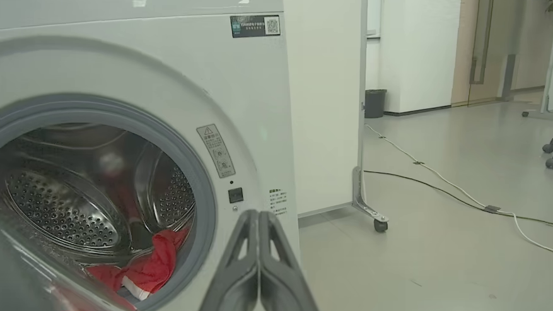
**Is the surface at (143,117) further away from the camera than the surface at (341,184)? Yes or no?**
No.

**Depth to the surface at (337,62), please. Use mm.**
1135 mm.

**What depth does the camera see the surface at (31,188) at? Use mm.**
630 mm.

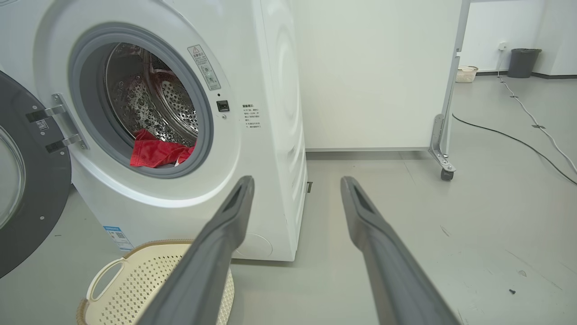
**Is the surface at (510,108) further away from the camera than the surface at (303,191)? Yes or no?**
Yes.

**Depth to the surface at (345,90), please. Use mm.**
942 mm.

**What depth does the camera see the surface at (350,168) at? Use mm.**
1111 mm.

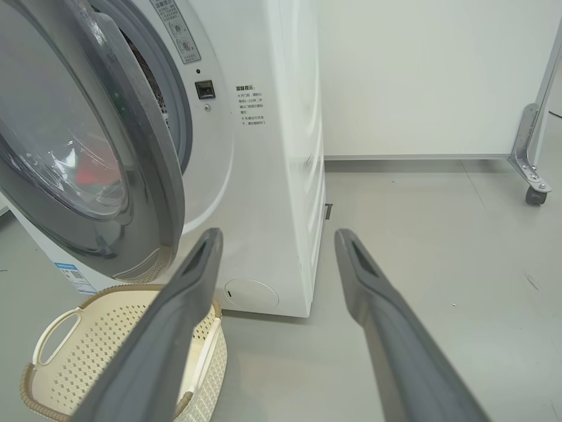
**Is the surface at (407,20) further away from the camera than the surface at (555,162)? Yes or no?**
No.

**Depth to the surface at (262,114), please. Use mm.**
357 mm.

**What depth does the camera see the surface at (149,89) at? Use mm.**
236 mm.

